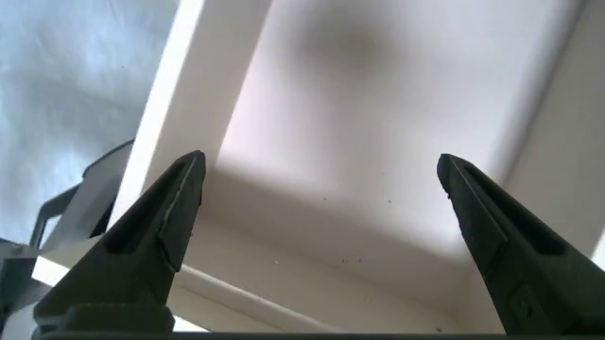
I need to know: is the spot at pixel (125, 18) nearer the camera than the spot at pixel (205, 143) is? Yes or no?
no
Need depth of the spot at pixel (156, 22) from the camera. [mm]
761
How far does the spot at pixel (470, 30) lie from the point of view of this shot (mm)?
338
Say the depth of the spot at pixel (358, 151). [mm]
362
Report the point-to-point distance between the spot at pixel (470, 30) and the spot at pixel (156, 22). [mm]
721
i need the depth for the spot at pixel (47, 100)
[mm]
828
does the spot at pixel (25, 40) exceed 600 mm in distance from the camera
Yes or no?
yes
